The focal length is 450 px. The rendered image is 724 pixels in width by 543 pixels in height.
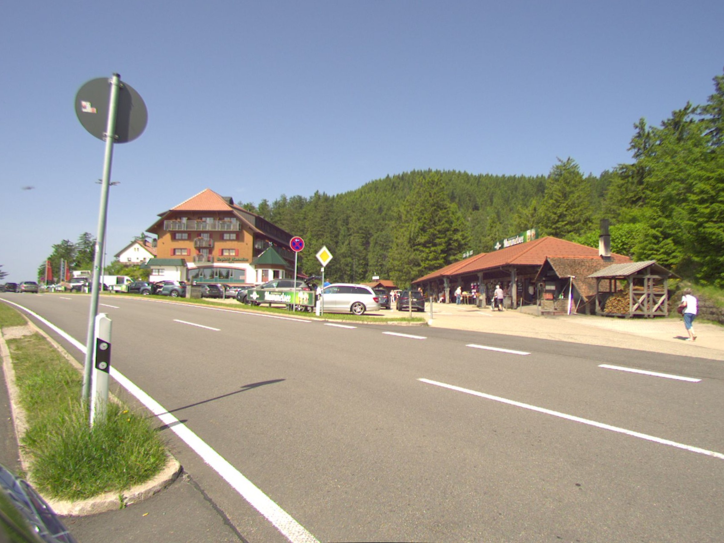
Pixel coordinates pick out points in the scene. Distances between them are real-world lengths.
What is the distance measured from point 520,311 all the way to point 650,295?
9.39m

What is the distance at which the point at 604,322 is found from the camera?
70.8 ft

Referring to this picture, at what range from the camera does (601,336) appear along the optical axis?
581 inches

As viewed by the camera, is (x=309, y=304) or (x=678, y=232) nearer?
(x=309, y=304)

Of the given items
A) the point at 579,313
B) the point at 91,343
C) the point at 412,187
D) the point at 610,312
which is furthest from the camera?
the point at 412,187

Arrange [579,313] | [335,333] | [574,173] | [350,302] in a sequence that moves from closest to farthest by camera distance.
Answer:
[335,333]
[350,302]
[579,313]
[574,173]

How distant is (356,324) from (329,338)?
3972mm

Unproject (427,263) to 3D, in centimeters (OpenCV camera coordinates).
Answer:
(1054, -125, 7187)

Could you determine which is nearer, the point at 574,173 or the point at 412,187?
the point at 574,173

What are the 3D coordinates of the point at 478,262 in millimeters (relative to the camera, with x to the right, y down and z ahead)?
(12421, -963, 47588)

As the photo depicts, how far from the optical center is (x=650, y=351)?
10483mm

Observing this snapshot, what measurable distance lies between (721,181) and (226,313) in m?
23.8

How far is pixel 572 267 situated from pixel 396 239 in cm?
4761

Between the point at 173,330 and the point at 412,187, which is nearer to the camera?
the point at 173,330

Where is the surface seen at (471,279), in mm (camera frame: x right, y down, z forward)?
(11055, 770, 44796)

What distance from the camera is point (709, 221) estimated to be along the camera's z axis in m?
20.7

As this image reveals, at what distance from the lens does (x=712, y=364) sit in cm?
847

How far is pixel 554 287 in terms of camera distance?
3191 cm

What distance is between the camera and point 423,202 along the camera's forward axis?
76774 millimetres

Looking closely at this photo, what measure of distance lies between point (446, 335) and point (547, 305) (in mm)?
20652

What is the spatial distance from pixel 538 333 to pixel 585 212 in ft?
202

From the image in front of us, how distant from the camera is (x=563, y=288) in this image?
97.4 feet

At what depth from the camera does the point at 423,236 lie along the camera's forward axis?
72561 mm
